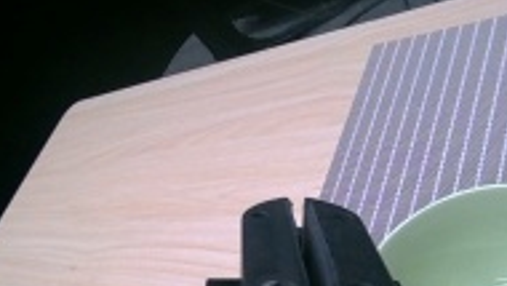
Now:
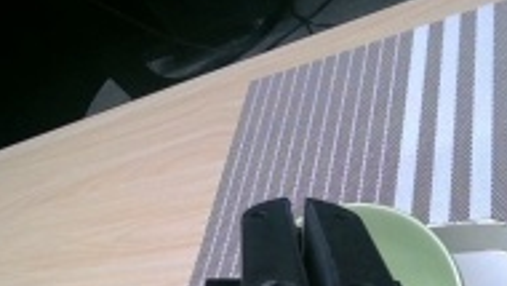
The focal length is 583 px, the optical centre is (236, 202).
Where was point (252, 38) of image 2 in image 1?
[342, 3]
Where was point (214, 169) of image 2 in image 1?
[330, 134]
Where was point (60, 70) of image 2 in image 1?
[145, 23]
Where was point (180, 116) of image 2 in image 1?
[292, 76]
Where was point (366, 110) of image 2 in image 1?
out of view
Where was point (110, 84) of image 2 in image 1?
[193, 40]
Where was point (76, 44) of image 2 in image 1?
out of view
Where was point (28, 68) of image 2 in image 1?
[115, 18]
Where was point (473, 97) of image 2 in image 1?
out of view
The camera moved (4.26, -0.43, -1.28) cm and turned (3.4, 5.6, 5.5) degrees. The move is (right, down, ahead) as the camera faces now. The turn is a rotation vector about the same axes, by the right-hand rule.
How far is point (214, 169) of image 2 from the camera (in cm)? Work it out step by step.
Match in image 1: (330, 134)
Lens distortion: small
Without the rotation = (330, 134) rotated by (-3.4, -5.6, -5.5) degrees = (267, 164)
Shift in x = 267 - 214 = 53 px
Pixels from centre = 267 - 236 = 31 px
Depth = (focal length * move right - pixels from centre * move ahead) / shift = (583 * 4.26 - 31 * (-1.28)) / 53 = (2483.58 - (-39.68)) / 53 = 2523.26 / 53 = 47.6 cm
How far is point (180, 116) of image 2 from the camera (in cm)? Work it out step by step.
Match in image 1: (292, 76)
Lens distortion: small
Without the rotation = (292, 76) rotated by (-3.4, -5.6, -5.5) degrees = (224, 110)
Shift in x = 224 - 180 = 44 px
Pixels from centre = 224 - 236 = -12 px
Depth = (focal length * move right - pixels from centre * move ahead) / shift = (583 * 4.26 - (-12) * (-1.28)) / 44 = (2483.58 - 15.36) / 44 = 2468.22 / 44 = 56.1 cm
